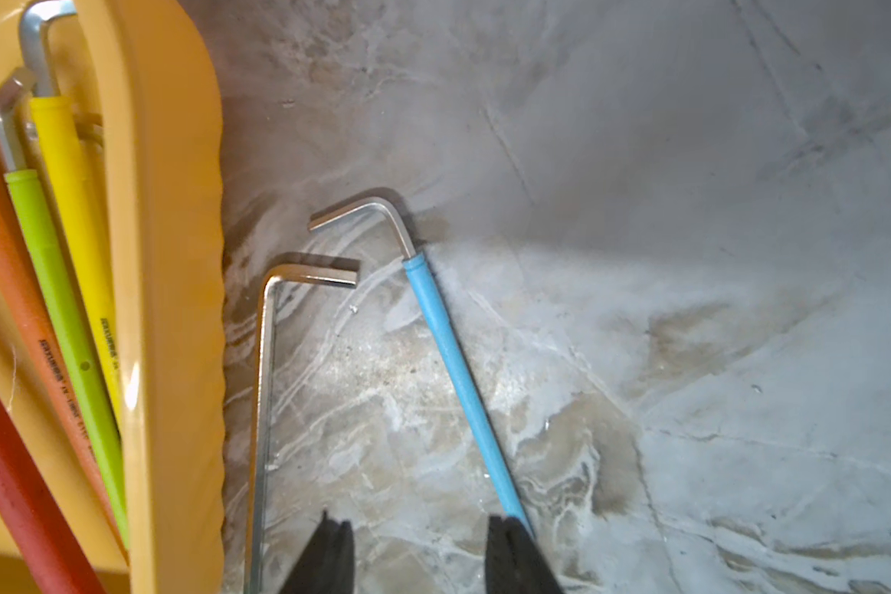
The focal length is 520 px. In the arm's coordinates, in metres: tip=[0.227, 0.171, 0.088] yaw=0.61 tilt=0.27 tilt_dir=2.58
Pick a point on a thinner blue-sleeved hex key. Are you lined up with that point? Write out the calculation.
Thinner blue-sleeved hex key: pixel (462, 382)
Going straight down, the gripper lands at: (450, 367)
Error right in the image ≈ 0.004 m
Error up in the image ≈ -0.005 m
Image right, in the arm's axes = (cos(yaw), sin(yaw)) = (cos(0.61), sin(0.61)) = (0.820, 0.573)
Image up, in the arm's axes = (-sin(yaw), cos(yaw)) = (-0.573, 0.820)
Move = error right × image right + error up × image up = 0.004 × (0.820, 0.573) + (-0.005) × (-0.573, 0.820) = (0.006, -0.002) m
Target = tip + move = (0.227, 0.171) + (0.006, -0.002) = (0.233, 0.169) m
Distance to move = √(0.006² + (-0.002)²) = 0.006 m
Lined up (within 0.02 m)? 0.006 < 0.02, so yes
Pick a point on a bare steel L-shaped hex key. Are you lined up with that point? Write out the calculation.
Bare steel L-shaped hex key: pixel (263, 416)
Going straight down, the gripper lands at: (450, 367)
Error right in the image ≈ -0.065 m
Error up in the image ≈ -0.021 m
Image right, in the arm's axes = (cos(yaw), sin(yaw)) = (cos(0.61), sin(0.61)) = (0.820, 0.573)
Image up, in the arm's axes = (-sin(yaw), cos(yaw)) = (-0.573, 0.820)
Move = error right × image right + error up × image up = -0.065 × (0.820, 0.573) + (-0.021) × (-0.573, 0.820) = (-0.041, -0.054) m
Target = tip + move = (0.227, 0.171) + (-0.041, -0.054) = (0.186, 0.117) m
Distance to move = √((-0.041)² + (-0.054)²) = 0.068 m
Lined up (within 0.02 m)? 0.068 ≥ 0.02, so no
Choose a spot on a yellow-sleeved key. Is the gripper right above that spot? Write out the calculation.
Yellow-sleeved key: pixel (79, 208)
Going straight down, the gripper lands at: (450, 367)
Error right in the image ≈ -0.112 m
Error up in the image ≈ 0.048 m
Image right, in the arm's axes = (cos(yaw), sin(yaw)) = (cos(0.61), sin(0.61)) = (0.820, 0.573)
Image up, in the arm's axes = (-sin(yaw), cos(yaw)) = (-0.573, 0.820)
Move = error right × image right + error up × image up = -0.112 × (0.820, 0.573) + 0.048 × (-0.573, 0.820) = (-0.119, -0.025) m
Target = tip + move = (0.227, 0.171) + (-0.119, -0.025) = (0.108, 0.146) m
Distance to move = √((-0.119)² + (-0.025)²) = 0.122 m
Lined up (within 0.02 m)? 0.122 ≥ 0.02, so no
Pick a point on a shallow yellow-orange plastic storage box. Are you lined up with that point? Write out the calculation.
Shallow yellow-orange plastic storage box: pixel (175, 287)
Going straight down, the gripper lands at: (450, 367)
Error right in the image ≈ -0.062 m
Error up in the image ≈ 0.036 m
Image right, in the arm's axes = (cos(yaw), sin(yaw)) = (cos(0.61), sin(0.61)) = (0.820, 0.573)
Image up, in the arm's axes = (-sin(yaw), cos(yaw)) = (-0.573, 0.820)
Move = error right × image right + error up × image up = -0.062 × (0.820, 0.573) + 0.036 × (-0.573, 0.820) = (-0.071, -0.006) m
Target = tip + move = (0.227, 0.171) + (-0.071, -0.006) = (0.156, 0.165) m
Distance to move = √((-0.071)² + (-0.006)²) = 0.071 m
Lined up (within 0.02 m)? 0.071 ≥ 0.02, so no
